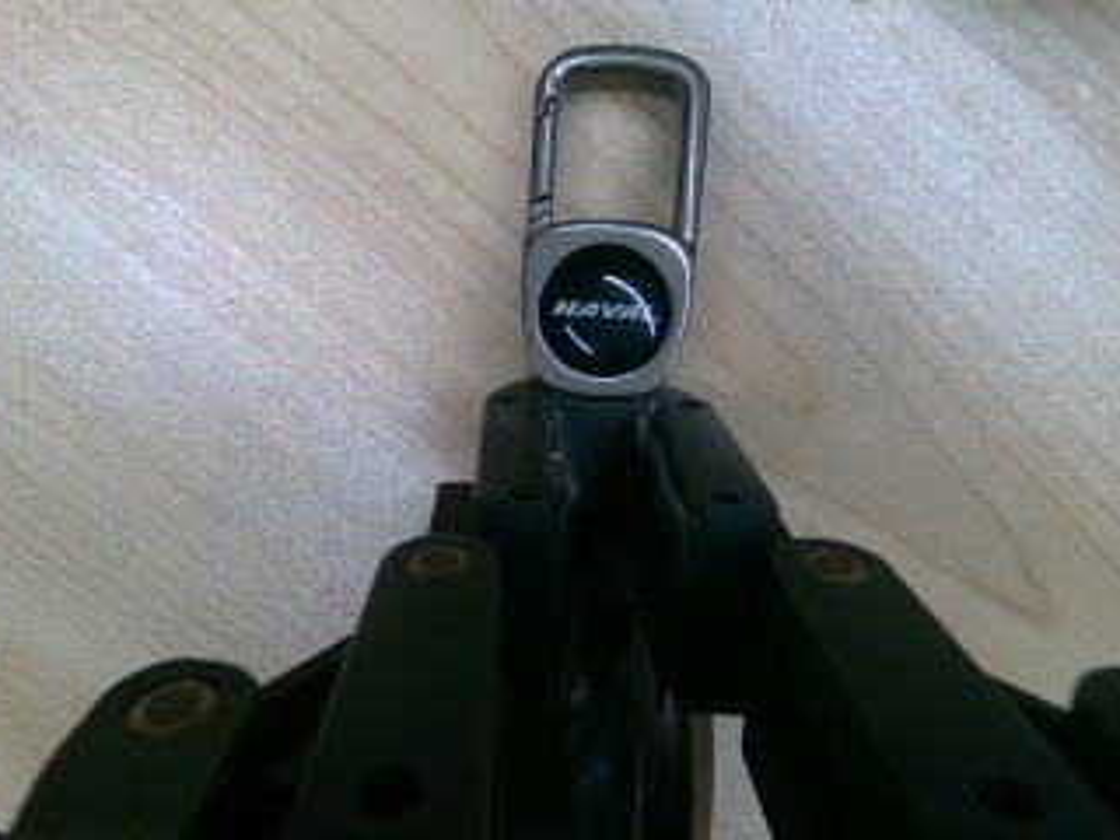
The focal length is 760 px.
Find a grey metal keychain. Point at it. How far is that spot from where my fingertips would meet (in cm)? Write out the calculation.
Where the fingertips would meet: at (587, 464), depth ~ 11.2 cm
Grey metal keychain: at (607, 271), depth ~ 7.6 cm
Ahead = object depth - fingertip depth = 7.6 - 11.2 = -3.6 cm
Right of the fingertips ~ -0.1 cm
Down from the fingertips ~ -2.1 cm
Straight-line distance = sqrt(ahead**2 + right**2 + down**2) = sqrt((-3.6)**2 + (-0.1)**2 + (-2.1)**2) = 4.2 cm
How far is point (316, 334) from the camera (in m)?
0.106
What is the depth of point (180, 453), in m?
0.110
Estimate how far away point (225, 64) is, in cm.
9.9
